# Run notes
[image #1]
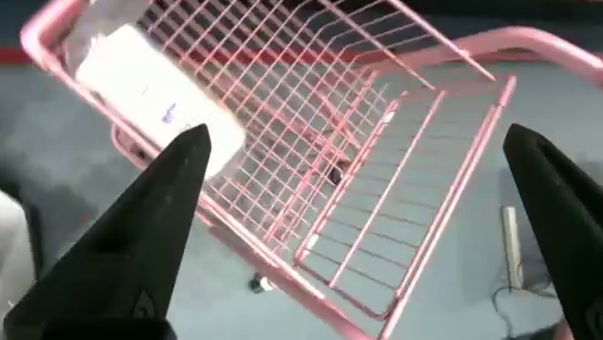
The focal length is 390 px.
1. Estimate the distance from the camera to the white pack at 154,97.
376 mm.
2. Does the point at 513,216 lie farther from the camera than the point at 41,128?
Yes.
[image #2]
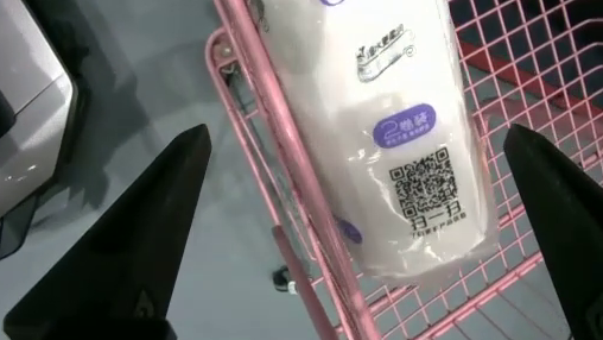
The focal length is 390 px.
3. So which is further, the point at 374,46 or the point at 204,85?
The point at 204,85.
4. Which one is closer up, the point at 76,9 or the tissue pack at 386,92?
The tissue pack at 386,92.
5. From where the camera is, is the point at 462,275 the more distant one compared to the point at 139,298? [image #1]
Yes.
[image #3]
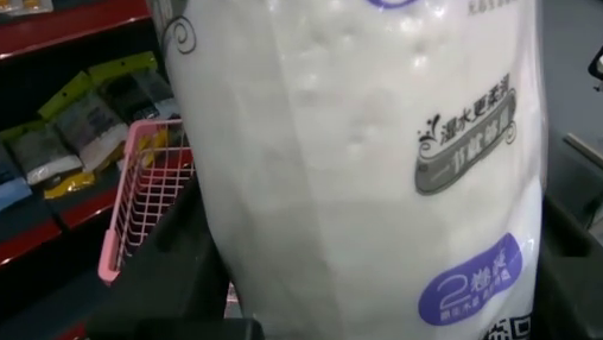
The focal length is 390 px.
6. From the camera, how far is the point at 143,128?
726 mm.
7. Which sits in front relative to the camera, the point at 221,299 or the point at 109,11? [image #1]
The point at 109,11.
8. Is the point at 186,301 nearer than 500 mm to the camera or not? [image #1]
No.
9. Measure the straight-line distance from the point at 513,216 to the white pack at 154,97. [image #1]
1369 mm.
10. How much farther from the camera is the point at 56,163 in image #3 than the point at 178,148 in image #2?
753 mm.
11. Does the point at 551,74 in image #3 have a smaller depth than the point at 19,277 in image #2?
No.
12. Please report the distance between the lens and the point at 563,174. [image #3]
1714 mm.
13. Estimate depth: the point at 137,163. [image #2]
877 mm.
